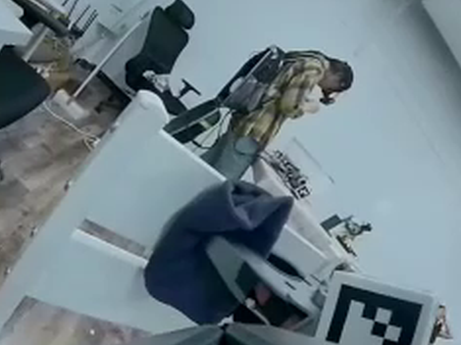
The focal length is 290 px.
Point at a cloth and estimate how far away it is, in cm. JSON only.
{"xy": [236, 212], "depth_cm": 23.1}
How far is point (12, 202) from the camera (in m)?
0.983
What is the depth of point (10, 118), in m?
0.690
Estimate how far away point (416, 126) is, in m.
2.675
